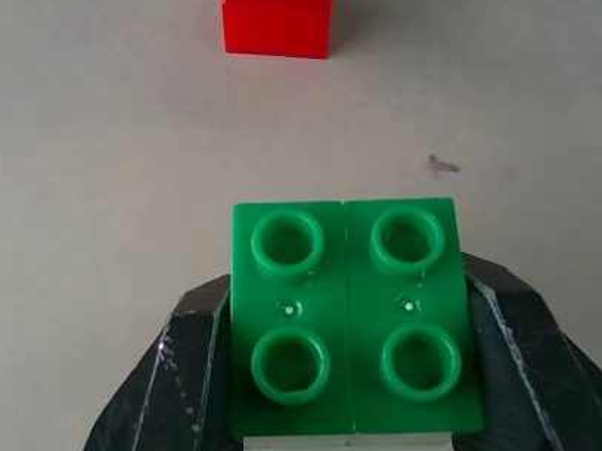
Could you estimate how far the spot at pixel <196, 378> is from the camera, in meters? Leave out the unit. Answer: 0.066
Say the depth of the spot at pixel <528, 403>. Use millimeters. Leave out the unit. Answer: 63
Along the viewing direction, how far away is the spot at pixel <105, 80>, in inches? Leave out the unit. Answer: 6.4
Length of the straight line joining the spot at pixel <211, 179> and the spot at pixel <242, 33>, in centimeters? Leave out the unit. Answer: 4.7
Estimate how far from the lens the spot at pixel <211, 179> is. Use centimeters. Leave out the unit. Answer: 14.8
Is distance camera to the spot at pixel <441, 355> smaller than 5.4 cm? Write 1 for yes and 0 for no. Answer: 0
